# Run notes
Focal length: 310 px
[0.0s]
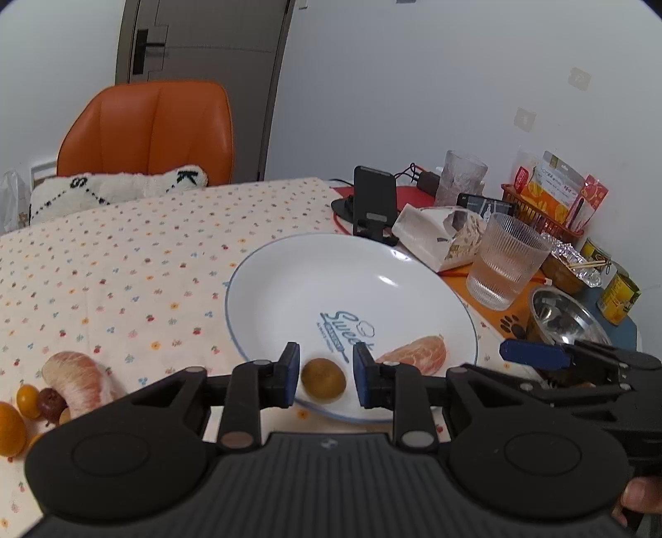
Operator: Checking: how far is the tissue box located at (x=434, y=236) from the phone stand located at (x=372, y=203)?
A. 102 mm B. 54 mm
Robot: A
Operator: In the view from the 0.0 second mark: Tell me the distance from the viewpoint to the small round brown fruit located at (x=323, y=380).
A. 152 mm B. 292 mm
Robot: A
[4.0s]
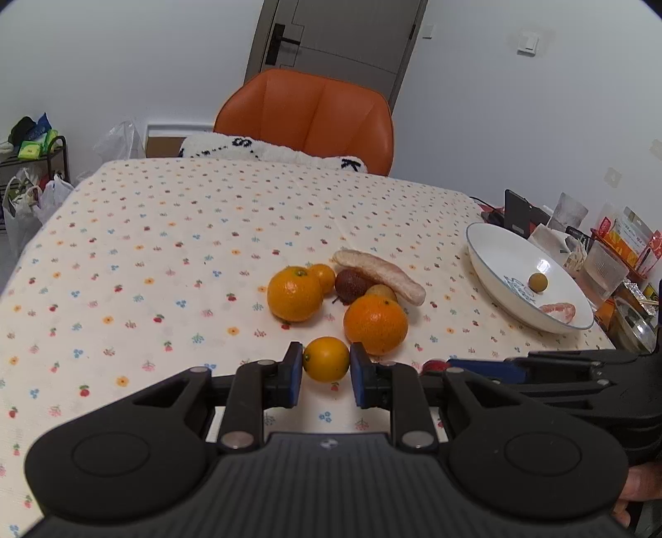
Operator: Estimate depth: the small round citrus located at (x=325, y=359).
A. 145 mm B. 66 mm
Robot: A
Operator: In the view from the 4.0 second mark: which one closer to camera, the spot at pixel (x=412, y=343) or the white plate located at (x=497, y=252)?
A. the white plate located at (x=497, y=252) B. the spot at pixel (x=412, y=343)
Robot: B
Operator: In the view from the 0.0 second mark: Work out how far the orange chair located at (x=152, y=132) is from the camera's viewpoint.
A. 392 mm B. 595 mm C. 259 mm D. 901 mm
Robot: B
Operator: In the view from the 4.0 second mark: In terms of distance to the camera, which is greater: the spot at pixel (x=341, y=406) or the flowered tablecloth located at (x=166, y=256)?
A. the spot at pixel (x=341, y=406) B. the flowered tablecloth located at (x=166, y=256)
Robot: B
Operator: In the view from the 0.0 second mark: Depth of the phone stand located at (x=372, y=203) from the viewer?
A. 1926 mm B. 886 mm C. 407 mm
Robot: C
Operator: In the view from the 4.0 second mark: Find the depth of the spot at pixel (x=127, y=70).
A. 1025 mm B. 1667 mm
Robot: A
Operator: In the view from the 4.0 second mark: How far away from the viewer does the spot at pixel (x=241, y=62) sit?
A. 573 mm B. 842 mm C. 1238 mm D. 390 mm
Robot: C
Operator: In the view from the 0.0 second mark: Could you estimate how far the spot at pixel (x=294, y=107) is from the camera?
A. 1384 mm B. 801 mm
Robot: A
